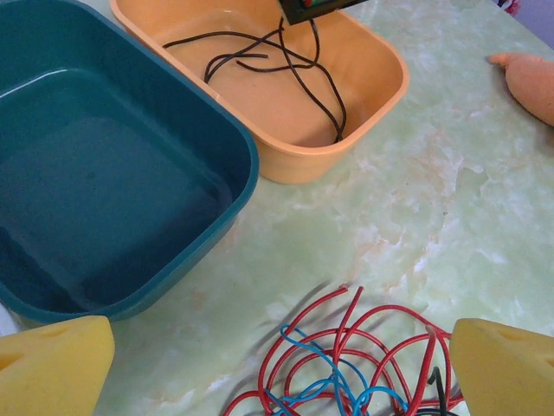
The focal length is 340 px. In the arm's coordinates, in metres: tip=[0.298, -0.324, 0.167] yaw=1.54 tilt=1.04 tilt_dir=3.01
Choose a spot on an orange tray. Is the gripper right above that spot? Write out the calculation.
Orange tray: at (293, 132)
Spot straight below the gripper: (243, 365)
Offset right in the image: about 0.033 m
Offset up in the image: about 0.196 m
Image right, in the arm's axes = (cos(yaw), sin(yaw)) = (cos(1.54), sin(1.54)) = (0.031, 1.000)
Image up, in the arm's axes = (-sin(yaw), cos(yaw)) = (-1.000, 0.031)
Move = offset right * image right + offset up * image up = 0.033 * (0.031, 1.000) + 0.196 * (-1.000, 0.031) = (-0.195, 0.039) m
Target = tip + move = (0.298, -0.324) + (-0.195, 0.039) = (0.103, -0.285) m
Distance to move = sqrt((-0.195)^2 + 0.039^2) = 0.199 m
Lined up (within 0.02 m)? 0.199 >= 0.02, so no
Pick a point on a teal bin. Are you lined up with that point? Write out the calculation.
Teal bin: at (127, 172)
Spot straight below the gripper: (243, 365)
Offset right in the image: about -0.101 m
Offset up in the image: about 0.135 m
Image right, in the arm's axes = (cos(yaw), sin(yaw)) = (cos(1.54), sin(1.54)) = (0.031, 1.000)
Image up, in the arm's axes = (-sin(yaw), cos(yaw)) = (-1.000, 0.031)
Move = offset right * image right + offset up * image up = -0.101 * (0.031, 1.000) + 0.135 * (-1.000, 0.031) = (-0.138, -0.097) m
Target = tip + move = (0.298, -0.324) + (-0.138, -0.097) = (0.160, -0.421) m
Distance to move = sqrt((-0.138)^2 + (-0.097)^2) = 0.169 m
Lined up (within 0.02 m)? 0.169 >= 0.02, so no
